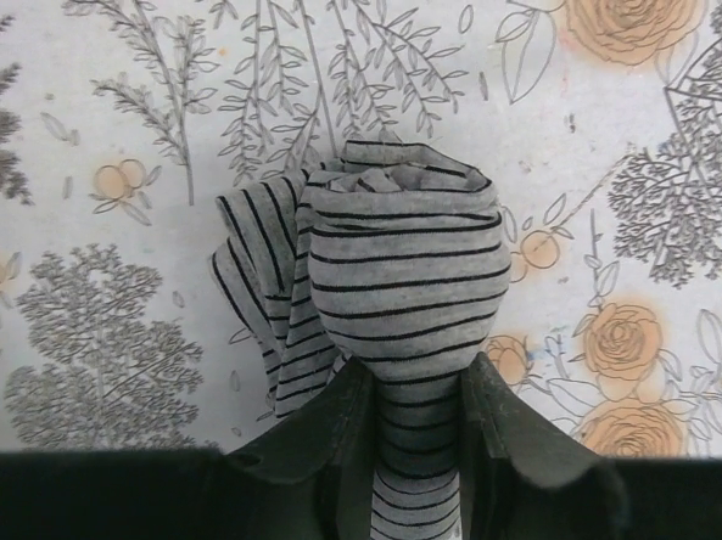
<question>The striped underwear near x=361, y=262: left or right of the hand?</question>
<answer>left</answer>
